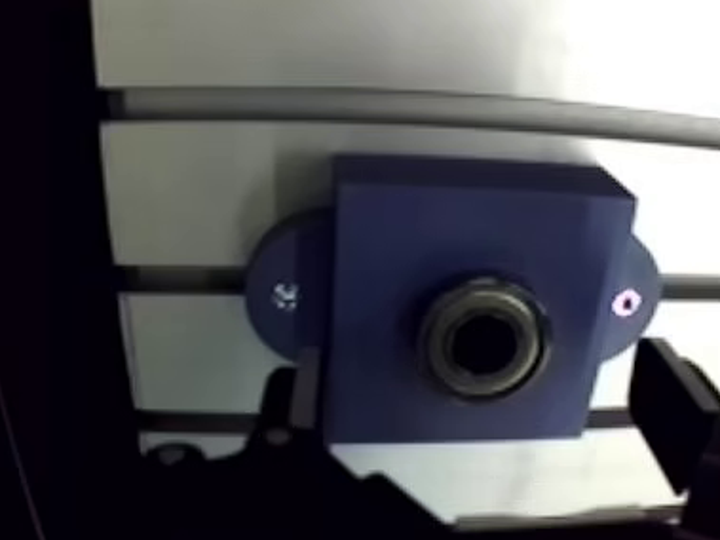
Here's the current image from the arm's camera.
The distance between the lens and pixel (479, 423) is 196 mm.
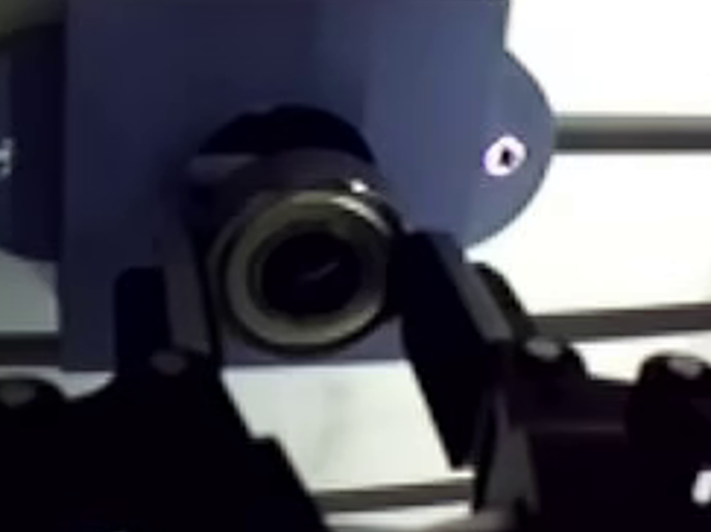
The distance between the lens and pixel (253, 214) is 169 mm.
